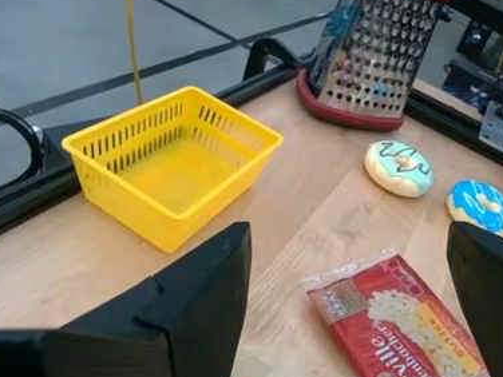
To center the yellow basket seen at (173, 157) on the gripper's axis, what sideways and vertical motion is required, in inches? left by 5.5 in, then down by 3.2 in
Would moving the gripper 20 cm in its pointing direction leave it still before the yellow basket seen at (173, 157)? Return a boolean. true
